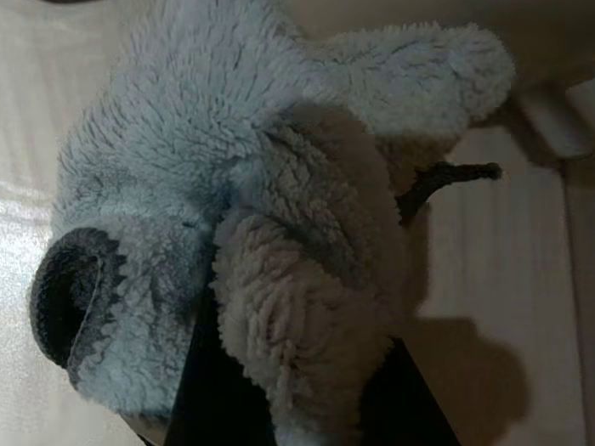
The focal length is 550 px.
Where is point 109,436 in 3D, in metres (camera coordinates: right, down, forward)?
(-0.083, 0.094, 0.228)

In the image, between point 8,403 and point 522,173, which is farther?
point 522,173

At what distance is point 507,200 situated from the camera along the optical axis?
28.0cm

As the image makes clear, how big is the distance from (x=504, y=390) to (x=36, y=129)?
0.834 ft

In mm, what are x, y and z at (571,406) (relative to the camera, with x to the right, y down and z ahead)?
(133, 90, 276)

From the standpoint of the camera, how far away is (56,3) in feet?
0.77

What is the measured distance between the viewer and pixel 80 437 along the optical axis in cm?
22.5

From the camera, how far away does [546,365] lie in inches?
11.18

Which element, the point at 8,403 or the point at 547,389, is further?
the point at 547,389

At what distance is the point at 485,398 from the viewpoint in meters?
0.28

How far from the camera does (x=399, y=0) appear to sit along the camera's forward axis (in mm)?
159

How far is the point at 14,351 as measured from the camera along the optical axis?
0.724ft

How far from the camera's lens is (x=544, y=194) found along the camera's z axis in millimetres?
280

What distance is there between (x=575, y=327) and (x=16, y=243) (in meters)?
0.26

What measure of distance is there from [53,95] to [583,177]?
0.759 ft

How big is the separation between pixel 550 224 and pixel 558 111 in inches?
3.05

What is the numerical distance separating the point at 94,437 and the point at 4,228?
0.324ft

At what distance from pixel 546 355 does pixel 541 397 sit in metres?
0.02

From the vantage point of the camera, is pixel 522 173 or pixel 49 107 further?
pixel 522 173

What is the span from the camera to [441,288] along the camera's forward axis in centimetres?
27.1

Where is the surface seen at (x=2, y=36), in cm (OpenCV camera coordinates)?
(-12.9, -8.1, 22.9)
